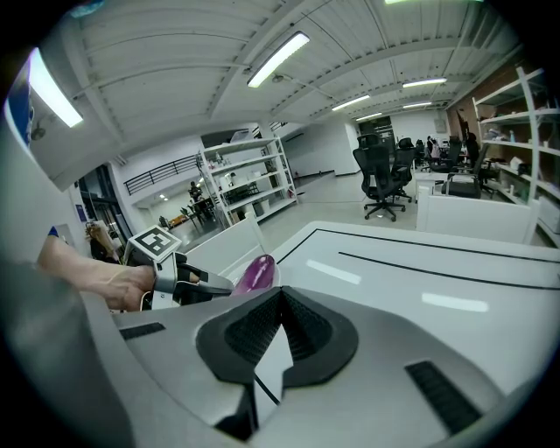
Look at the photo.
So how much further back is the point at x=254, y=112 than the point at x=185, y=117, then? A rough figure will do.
1.1 m
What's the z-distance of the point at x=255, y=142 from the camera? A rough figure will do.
2.7 m
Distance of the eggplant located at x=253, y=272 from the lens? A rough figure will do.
0.2 m
